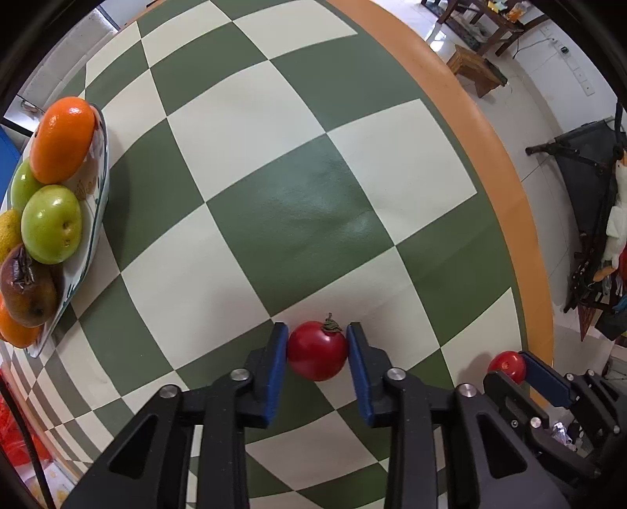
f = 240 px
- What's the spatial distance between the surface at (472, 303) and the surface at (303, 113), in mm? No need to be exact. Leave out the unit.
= 163
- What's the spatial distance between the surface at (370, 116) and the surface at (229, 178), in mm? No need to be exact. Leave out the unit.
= 92
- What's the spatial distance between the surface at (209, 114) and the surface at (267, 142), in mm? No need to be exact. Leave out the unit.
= 46
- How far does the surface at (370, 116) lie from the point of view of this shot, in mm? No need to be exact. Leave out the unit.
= 123
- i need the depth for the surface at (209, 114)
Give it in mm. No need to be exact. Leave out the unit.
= 118
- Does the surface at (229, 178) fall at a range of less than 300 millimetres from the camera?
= yes
